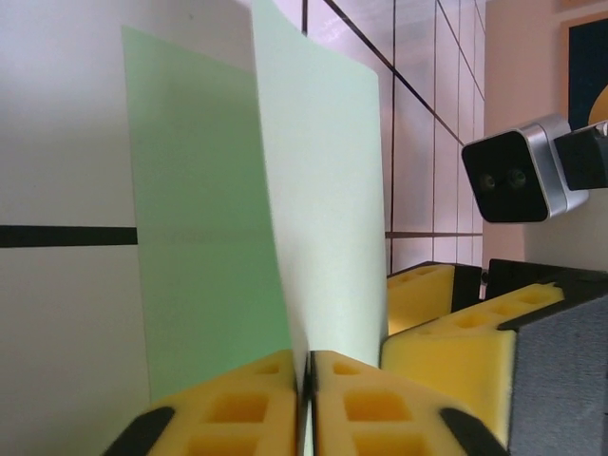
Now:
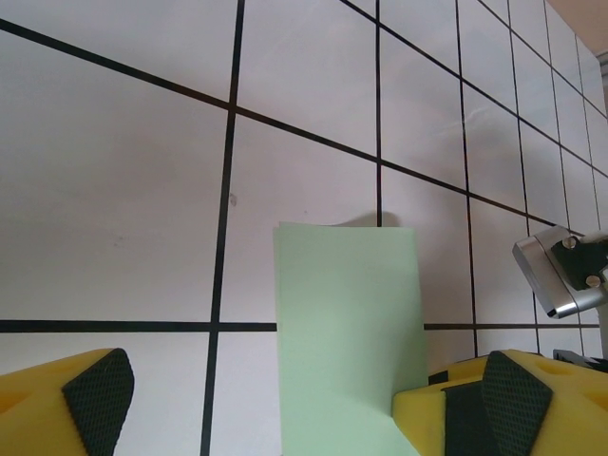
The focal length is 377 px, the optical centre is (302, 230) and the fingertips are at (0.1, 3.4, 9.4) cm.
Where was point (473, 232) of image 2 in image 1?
[396, 115]
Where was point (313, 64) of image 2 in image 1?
out of view
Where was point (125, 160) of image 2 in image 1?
out of view
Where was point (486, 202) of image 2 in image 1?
[408, 88]
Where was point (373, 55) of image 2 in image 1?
out of view
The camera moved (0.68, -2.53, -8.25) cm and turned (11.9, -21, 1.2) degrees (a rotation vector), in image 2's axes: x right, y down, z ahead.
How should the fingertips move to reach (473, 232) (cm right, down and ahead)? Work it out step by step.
Same point in image 1: (396, 115)
Lens distortion: small
With the camera's turn undone = (396, 115) rotated by (-11.9, 21, -1.2) degrees = (555, 181)
Parallax in x = 555 - 473 = 82 px
Pixels from centre = 555 - 302 = 253 px
Depth = (focal length · move right - pixels from centre · move ahead) / parallax = (377 · 0.68 - 253 · (-8.25)) / 82 = (256.36 - (-2087.25)) / 82 = 2343.61 / 82 = 28.6 cm
Right of the camera = (x - centre x) · depth / focal length = (473 - 302) · 28.6 / 377 = 13.0 cm
Down from the camera = (y - centre y) · depth / focal length = (232 - 230) · 28.6 / 377 = 0.2 cm
Offset = (right, down, depth) - fingertips = (13.0, 0.2, 28.6) - (0.1, 3.4, 9.4) = (12.9, -3.2, 19.2) cm
Between the fingers? no
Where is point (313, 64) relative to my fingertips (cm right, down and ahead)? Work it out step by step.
Same point in image 1: out of view, so can't triangulate
Estimated depth ≈ 21.3 cm
Right of the camera = (x - centre x) · depth / focal length = (313 - 302) · 21.3 / 377 = 0.6 cm
Down from the camera = (y - centre y) · depth / focal length = (64 - 230) · 21.3 / 377 = -9.4 cm
Offset = (right, down, depth) - fingertips = (0.6, -9.4, 21.3) - (0.1, 3.4, 9.4) = (0.5, -12.8, 11.9) cm
Between the fingers? no
